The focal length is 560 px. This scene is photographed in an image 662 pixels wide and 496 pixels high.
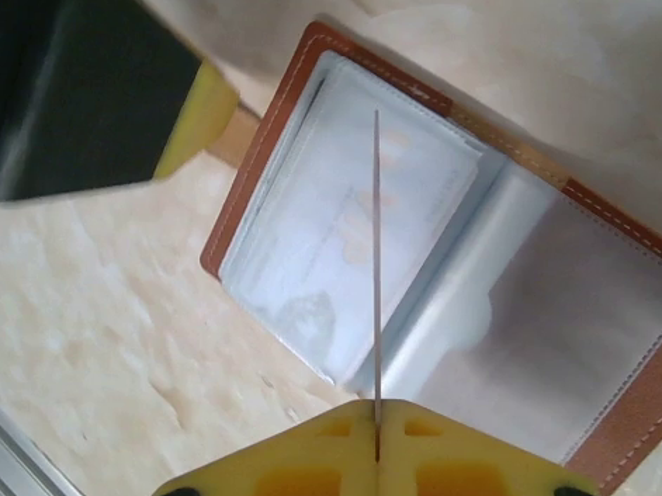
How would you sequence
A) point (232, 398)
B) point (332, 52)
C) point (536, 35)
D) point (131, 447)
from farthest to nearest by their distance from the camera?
point (131, 447) > point (232, 398) > point (332, 52) > point (536, 35)

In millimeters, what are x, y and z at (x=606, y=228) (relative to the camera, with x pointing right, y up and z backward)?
(72, 5, -139)

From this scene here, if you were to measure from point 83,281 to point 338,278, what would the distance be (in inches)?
5.55

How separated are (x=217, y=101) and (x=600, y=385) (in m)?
0.128

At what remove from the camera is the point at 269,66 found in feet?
0.652

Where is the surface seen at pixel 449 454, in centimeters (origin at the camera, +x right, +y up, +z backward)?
(1.5, -2.7, -7.2)

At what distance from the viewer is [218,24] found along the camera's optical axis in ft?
0.676

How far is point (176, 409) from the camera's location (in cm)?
25.0

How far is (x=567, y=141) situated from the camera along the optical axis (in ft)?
0.512

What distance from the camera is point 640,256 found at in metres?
0.132

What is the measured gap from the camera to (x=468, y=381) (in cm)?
16.5

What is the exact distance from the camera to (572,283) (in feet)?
0.473

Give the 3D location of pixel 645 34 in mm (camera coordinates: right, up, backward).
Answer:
(86, 59, -141)

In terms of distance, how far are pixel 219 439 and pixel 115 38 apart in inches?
6.84

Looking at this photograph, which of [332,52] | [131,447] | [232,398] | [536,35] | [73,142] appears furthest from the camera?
[131,447]

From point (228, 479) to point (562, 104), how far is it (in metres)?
0.137

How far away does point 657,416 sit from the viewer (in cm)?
12.9

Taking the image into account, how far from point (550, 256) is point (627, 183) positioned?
32mm

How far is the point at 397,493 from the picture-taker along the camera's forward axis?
6.4cm

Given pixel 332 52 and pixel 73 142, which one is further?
pixel 332 52

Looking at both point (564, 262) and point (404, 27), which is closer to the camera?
point (564, 262)
